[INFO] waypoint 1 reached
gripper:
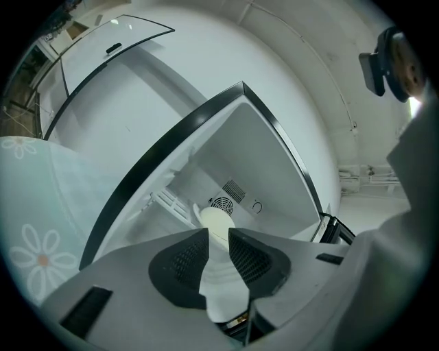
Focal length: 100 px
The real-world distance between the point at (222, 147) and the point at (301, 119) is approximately 48.9 inches.
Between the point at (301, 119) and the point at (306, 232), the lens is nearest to the point at (306, 232).
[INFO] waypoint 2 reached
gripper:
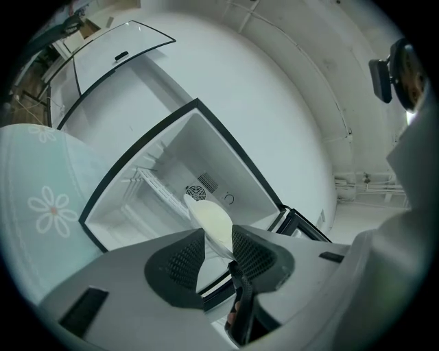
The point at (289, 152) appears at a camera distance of 37.4 inches.
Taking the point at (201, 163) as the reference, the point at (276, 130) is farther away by 19.0 inches.
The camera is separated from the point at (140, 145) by 7.0 inches.
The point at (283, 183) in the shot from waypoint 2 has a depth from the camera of 36.3 inches.
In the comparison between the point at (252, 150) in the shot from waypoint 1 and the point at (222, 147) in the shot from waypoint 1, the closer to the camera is the point at (252, 150) in the shot from waypoint 1.
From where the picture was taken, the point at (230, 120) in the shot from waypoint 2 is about 29.4 inches away.
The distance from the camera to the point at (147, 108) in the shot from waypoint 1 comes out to 22.7 inches.
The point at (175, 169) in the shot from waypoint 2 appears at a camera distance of 15.3 inches.
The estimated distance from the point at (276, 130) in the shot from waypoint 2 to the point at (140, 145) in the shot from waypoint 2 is 42.9 inches.
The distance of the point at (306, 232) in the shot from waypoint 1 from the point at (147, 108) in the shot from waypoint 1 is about 41.9 inches.
